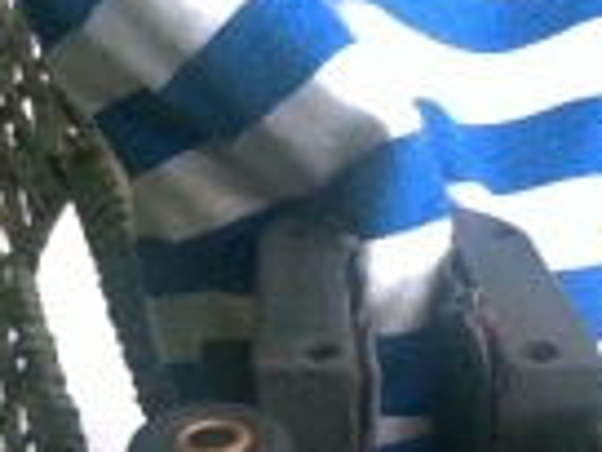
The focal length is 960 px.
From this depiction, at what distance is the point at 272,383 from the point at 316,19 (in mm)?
37

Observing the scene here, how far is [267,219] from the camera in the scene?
0.110 m

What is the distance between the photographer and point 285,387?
78 mm

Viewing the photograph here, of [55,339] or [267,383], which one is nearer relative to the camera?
[267,383]

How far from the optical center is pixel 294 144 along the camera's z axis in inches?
3.87

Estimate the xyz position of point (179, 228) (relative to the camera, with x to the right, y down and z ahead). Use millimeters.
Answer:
(-15, 0, 116)

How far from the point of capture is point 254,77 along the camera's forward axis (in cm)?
9.5

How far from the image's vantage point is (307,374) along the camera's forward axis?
3.07 inches

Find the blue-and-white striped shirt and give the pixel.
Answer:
(356,11)

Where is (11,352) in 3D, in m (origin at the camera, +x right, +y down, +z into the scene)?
(-0.071, 0.031, 0.233)

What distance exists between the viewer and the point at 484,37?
0.433ft

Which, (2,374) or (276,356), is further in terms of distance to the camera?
(2,374)

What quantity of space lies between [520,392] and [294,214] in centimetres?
3.8

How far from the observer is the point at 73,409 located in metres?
0.219

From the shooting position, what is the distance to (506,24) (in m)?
0.135

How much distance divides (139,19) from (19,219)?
152 mm

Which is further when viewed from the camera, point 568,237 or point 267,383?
point 568,237
